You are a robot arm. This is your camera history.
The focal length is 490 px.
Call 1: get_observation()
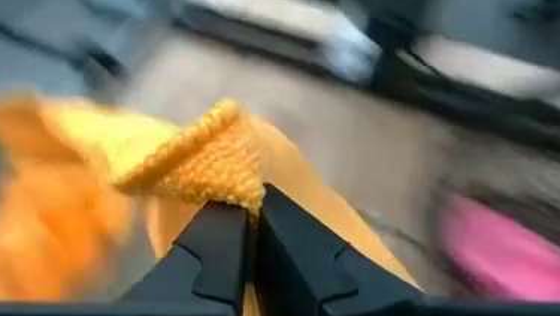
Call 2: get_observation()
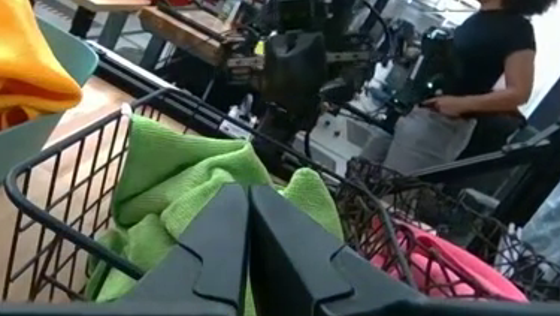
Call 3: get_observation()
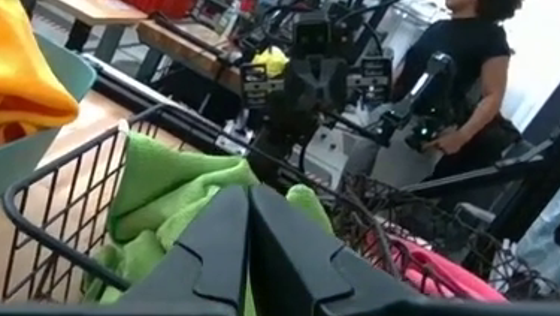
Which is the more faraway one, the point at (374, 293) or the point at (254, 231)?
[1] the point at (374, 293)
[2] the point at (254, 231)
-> 2
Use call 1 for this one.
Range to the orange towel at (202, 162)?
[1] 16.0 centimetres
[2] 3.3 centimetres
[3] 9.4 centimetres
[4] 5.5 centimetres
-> 3
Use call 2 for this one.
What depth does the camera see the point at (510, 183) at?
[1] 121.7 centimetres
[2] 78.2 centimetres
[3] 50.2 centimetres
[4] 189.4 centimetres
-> 2
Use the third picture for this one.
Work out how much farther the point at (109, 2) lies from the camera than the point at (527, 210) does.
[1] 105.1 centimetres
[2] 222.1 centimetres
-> 1
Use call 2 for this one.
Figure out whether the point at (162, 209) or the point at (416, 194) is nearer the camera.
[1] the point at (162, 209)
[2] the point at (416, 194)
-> 1
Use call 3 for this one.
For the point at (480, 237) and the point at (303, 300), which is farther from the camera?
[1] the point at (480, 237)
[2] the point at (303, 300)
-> 1
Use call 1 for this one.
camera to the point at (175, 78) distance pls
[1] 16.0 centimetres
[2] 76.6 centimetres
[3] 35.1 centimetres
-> 2
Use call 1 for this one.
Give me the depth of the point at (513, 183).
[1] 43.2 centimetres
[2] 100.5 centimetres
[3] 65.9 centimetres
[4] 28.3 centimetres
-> 3
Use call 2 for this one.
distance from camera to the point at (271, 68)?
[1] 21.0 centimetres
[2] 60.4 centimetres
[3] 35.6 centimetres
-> 2
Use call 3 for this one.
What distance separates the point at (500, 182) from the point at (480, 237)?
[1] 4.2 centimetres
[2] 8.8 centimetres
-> 2
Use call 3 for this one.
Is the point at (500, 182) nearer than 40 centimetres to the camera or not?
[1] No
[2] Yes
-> 1
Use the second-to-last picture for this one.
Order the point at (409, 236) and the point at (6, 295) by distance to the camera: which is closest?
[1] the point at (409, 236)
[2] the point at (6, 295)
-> 2
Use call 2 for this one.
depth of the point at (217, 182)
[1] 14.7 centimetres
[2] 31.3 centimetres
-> 2
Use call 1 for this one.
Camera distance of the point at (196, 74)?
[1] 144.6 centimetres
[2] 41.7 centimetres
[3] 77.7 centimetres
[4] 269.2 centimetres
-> 3
